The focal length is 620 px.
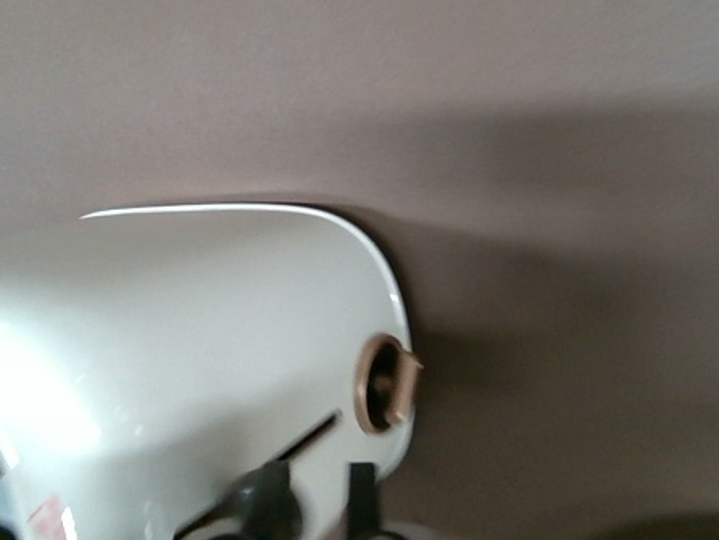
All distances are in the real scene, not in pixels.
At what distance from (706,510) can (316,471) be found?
15.3 centimetres

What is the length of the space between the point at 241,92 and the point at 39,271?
142mm

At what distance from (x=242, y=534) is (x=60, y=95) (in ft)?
1.078

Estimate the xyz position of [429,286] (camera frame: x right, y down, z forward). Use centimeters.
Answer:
(3.1, 0.7, 27.3)

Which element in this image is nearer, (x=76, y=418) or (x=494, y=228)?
(x=76, y=418)

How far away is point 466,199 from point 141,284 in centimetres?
13.3

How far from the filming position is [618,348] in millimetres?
239

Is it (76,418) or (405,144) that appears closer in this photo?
(76,418)

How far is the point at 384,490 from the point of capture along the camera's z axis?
0.313m

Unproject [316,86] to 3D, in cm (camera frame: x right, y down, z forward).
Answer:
(-1.9, -8.2, 27.6)

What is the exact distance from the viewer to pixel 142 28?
319 millimetres

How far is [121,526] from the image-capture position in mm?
156

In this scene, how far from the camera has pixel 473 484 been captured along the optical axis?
0.286 m

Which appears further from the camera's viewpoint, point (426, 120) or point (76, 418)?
point (426, 120)

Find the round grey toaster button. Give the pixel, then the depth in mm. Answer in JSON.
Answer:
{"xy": [386, 384], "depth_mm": 240}

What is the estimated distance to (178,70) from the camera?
31.4 cm

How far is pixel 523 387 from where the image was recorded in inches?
10.34

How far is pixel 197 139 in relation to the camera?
0.319 m
